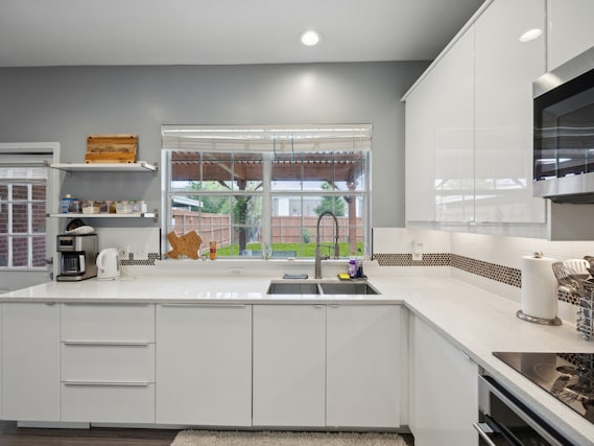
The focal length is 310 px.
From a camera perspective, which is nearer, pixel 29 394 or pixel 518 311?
pixel 518 311

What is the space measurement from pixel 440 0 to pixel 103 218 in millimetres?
2923

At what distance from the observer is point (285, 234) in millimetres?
2757

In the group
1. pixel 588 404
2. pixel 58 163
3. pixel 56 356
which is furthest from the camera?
pixel 58 163

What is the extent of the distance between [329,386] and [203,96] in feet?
7.88

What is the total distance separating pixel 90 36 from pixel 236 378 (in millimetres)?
2580

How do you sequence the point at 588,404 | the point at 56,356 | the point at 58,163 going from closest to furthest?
1. the point at 588,404
2. the point at 56,356
3. the point at 58,163

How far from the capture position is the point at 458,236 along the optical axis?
243 cm

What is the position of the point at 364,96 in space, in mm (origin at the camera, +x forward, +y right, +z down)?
(2587, 565, -1055)

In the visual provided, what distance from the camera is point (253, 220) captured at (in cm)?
277

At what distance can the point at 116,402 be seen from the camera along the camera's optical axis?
190 cm

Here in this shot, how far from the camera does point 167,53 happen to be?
244cm

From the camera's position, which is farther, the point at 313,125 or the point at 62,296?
the point at 313,125

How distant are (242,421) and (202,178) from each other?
74.9 inches

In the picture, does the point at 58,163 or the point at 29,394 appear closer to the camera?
the point at 29,394

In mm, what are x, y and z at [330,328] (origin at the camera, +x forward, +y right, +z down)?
(1868, 201, 636)

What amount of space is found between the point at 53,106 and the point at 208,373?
2.56 meters

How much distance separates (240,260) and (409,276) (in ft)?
4.63

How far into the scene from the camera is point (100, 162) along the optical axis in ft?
8.14

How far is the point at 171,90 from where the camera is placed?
2.61m

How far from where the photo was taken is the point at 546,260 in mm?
1384

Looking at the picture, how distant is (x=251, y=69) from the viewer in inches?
102

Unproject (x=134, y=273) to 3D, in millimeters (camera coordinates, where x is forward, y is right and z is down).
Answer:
(2589, -1374, 422)
